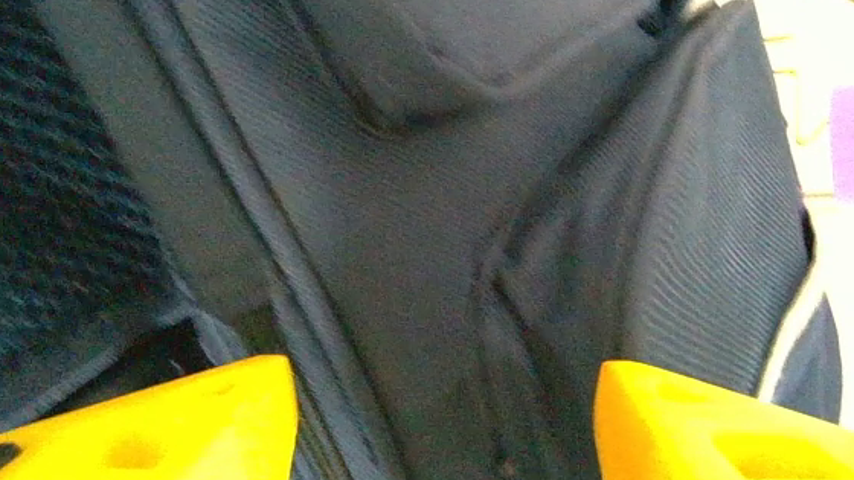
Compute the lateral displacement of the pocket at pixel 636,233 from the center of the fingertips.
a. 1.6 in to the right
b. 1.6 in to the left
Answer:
a
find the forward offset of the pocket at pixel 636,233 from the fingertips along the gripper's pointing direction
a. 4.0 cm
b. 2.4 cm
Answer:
a
